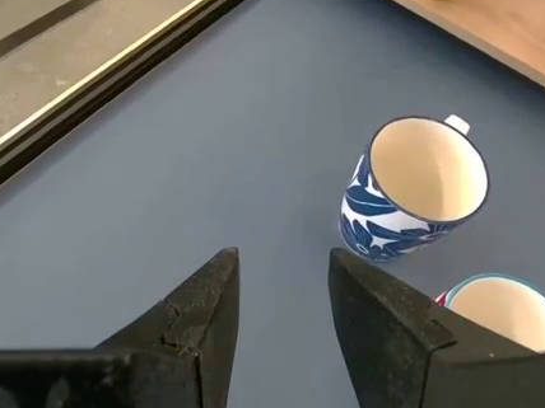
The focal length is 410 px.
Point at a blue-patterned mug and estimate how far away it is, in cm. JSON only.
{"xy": [418, 184], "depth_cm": 31.2}
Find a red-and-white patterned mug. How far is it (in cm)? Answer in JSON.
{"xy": [494, 299], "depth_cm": 25.7}
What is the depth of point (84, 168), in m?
0.370
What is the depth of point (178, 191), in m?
0.368
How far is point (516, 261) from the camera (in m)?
0.363
